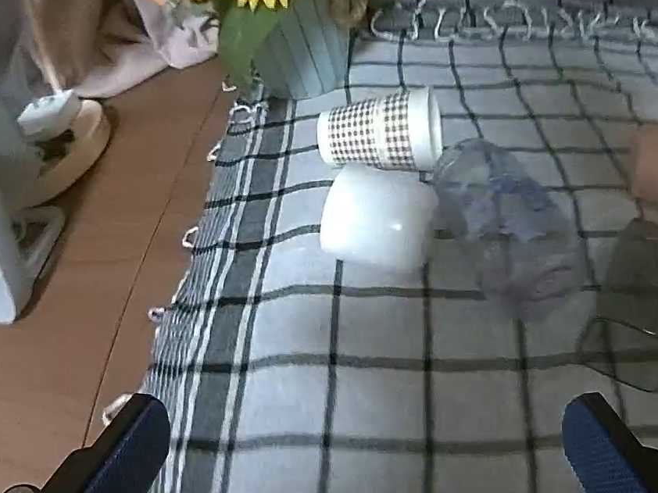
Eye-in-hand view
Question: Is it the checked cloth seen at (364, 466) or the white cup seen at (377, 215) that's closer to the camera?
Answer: The checked cloth

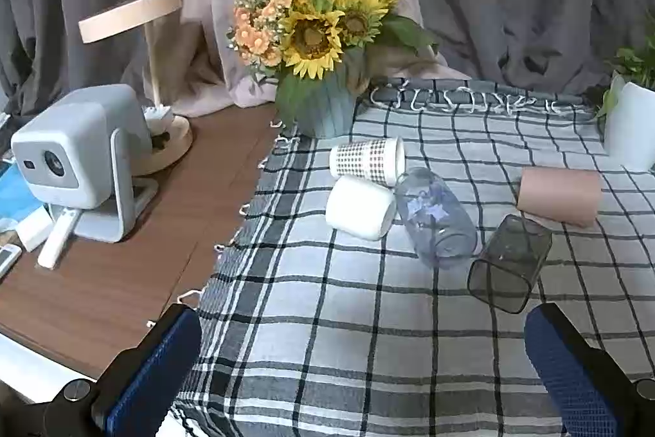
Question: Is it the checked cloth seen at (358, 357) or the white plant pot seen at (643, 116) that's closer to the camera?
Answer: The checked cloth

